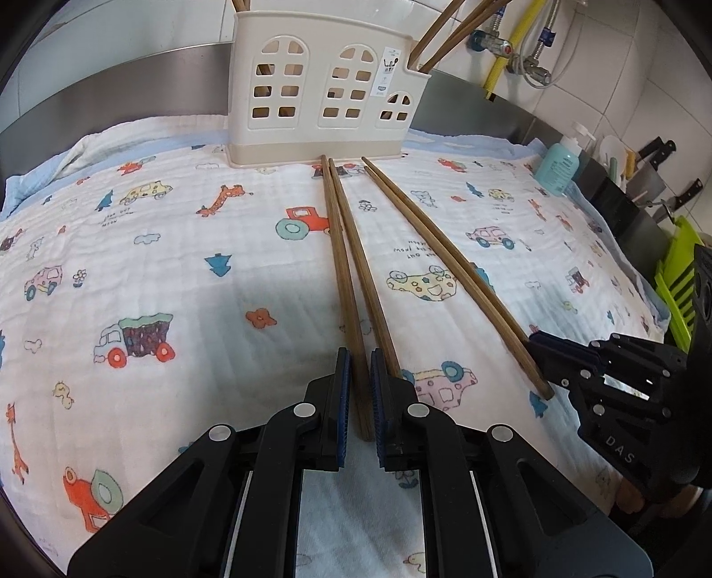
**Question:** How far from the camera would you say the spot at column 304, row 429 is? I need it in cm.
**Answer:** 7.2 cm

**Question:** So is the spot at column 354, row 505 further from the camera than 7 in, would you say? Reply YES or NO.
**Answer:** NO

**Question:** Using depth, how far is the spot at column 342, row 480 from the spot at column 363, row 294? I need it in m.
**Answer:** 0.098 m

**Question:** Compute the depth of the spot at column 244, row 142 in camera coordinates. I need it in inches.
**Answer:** 7.7 in

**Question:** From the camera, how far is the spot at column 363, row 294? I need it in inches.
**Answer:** 6.1 in

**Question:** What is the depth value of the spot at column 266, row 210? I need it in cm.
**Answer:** 18.1 cm

